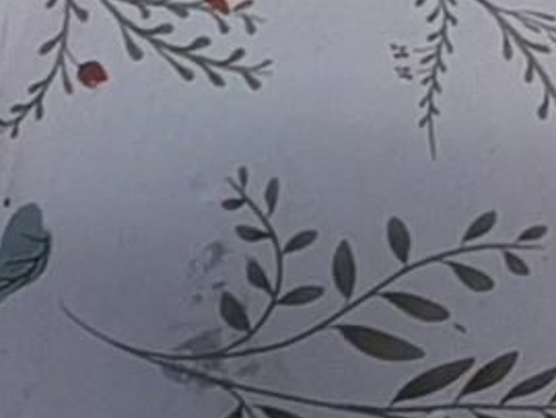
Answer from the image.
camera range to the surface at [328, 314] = 109 millimetres
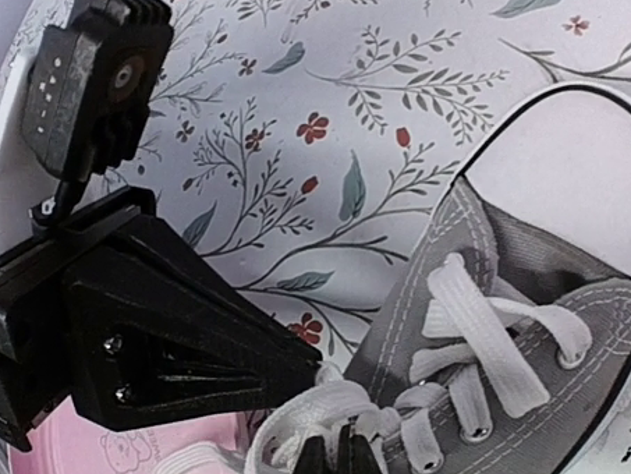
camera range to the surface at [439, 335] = 125 millimetres
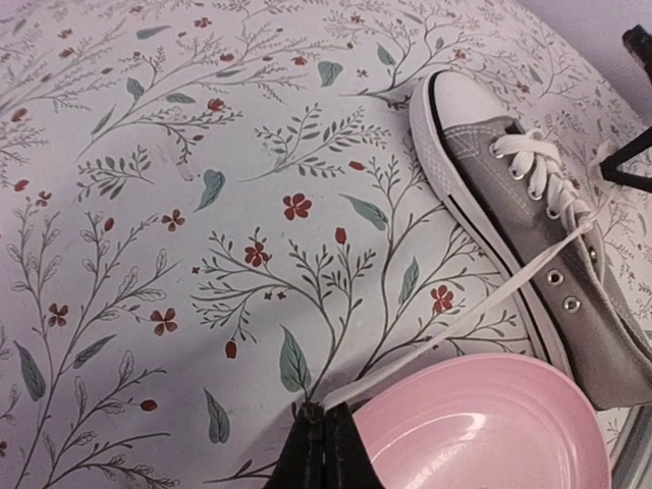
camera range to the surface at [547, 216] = 164 millimetres
